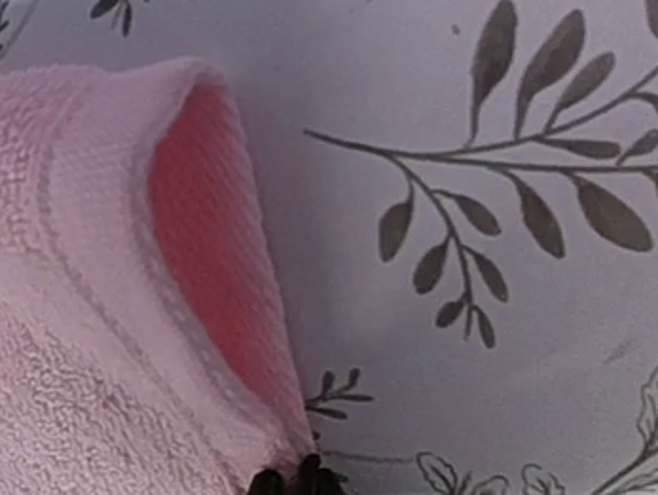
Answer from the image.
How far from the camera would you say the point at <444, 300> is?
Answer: 9.2 cm
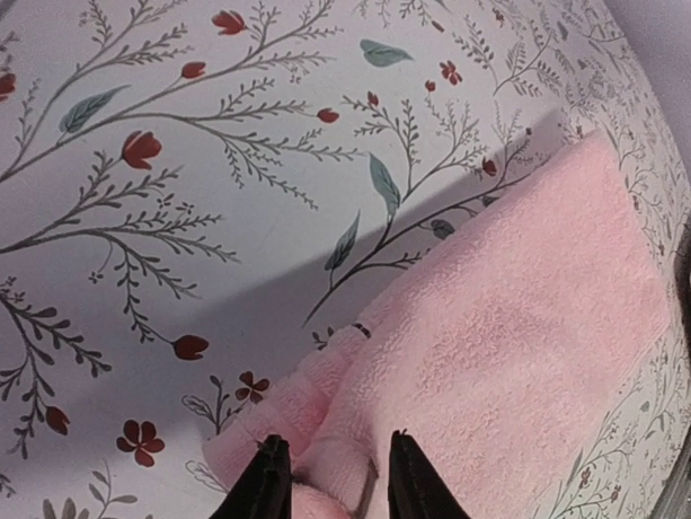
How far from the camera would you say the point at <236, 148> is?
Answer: 14.1 cm
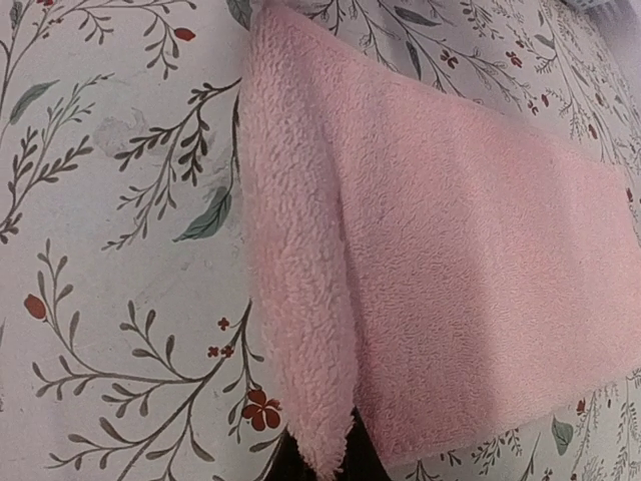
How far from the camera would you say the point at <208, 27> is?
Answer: 13.7 cm
